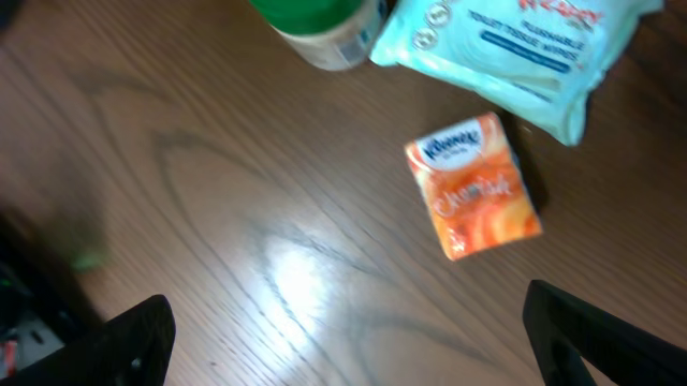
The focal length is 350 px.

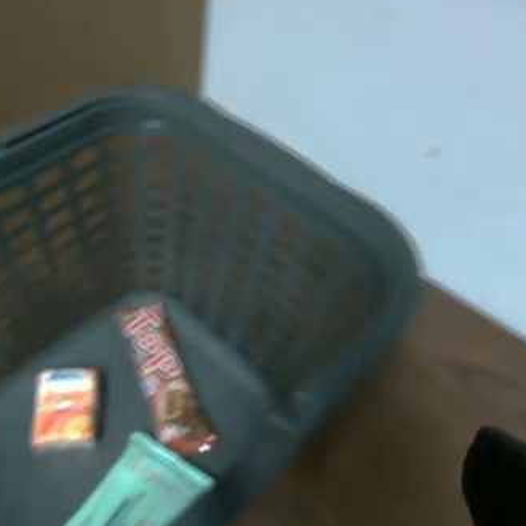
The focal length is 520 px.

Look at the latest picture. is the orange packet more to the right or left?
Left.
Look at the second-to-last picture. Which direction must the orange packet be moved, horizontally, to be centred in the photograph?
Left.
